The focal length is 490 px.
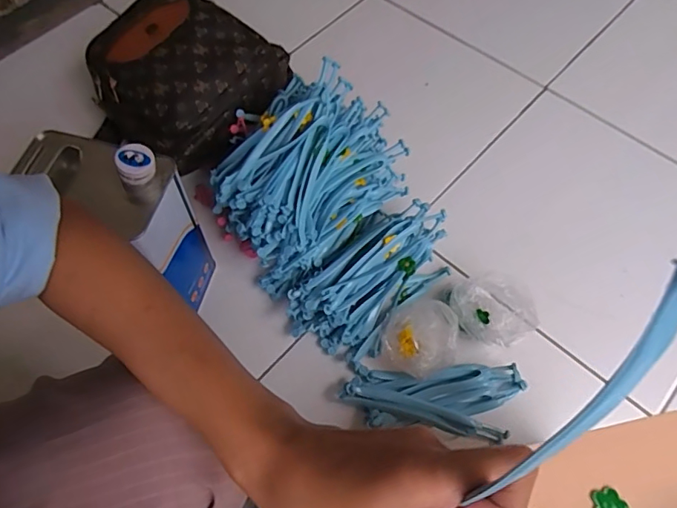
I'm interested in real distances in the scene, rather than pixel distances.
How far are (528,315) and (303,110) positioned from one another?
38.9cm

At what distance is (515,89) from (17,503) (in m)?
0.87

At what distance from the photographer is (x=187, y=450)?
0.25 meters

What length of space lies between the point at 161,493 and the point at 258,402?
0.07 m

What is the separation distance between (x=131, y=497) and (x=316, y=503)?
113mm

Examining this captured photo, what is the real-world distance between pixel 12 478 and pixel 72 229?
15.2 cm

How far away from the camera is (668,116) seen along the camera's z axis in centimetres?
114.1

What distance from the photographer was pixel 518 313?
25.63 inches

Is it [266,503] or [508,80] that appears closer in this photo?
[266,503]

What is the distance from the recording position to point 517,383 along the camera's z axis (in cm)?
63.7

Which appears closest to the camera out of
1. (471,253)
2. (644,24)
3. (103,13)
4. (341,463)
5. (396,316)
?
(341,463)

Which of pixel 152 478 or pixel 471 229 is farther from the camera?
pixel 471 229

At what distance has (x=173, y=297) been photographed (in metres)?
0.27

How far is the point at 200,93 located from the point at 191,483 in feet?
1.82

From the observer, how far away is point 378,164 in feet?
2.19

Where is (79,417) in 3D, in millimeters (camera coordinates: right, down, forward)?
(-148, 94, 265)

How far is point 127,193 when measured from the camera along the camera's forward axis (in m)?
0.47

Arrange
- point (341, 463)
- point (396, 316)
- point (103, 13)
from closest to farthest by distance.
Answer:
point (341, 463)
point (396, 316)
point (103, 13)

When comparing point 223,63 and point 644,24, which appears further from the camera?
point 644,24

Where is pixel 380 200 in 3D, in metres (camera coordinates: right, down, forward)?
(0.056, -0.074, 0.683)

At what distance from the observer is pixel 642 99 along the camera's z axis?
1165mm

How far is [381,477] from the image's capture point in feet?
0.65

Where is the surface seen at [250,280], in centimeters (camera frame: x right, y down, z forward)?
(-12.8, 3.8, 68.8)
